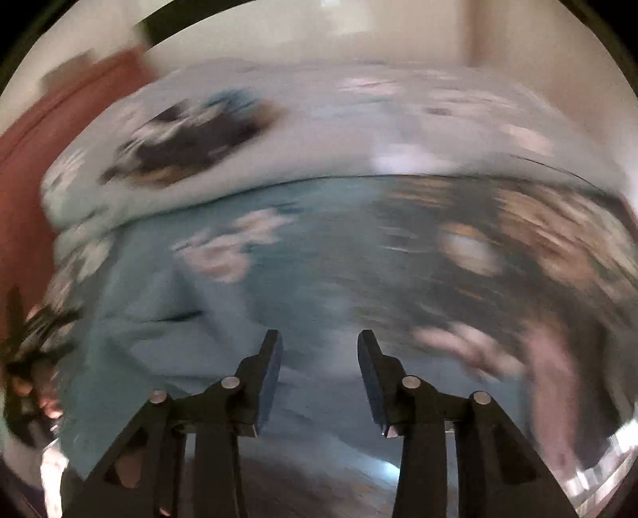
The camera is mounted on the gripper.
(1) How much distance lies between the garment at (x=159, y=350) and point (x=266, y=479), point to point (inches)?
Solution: 9.2 in.
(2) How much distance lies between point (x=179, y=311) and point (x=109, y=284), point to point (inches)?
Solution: 10.1 in.
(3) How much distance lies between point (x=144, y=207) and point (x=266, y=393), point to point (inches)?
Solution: 21.0 in.
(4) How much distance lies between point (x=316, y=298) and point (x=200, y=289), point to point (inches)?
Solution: 7.0 in.
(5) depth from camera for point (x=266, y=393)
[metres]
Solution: 0.084 m.
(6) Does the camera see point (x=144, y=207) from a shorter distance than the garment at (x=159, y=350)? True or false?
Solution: False.
